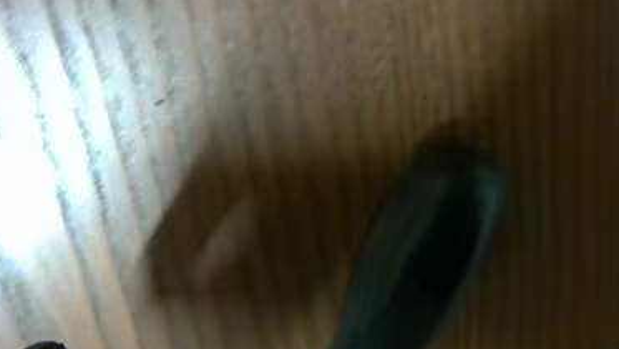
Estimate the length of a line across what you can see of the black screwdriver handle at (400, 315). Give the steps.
Actual size: about 1.8 cm
Opposite edges: (350, 291), (434, 332)
Size in the image = sqrt((434 - 350)^2 + (332 - 291)^2) = 93 px
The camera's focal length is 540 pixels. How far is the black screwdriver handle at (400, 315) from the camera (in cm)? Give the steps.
Distance from the camera = focal length * actual size / size in the image = 540 * 1.8 / 93 = 10.5 cm
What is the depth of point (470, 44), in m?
0.11
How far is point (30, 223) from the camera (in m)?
0.11
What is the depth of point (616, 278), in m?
0.13
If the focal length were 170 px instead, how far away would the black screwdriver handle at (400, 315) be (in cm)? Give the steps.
Distance from the camera = focal length * actual size / size in the image = 170 * 1.8 / 93 = 3.3 cm
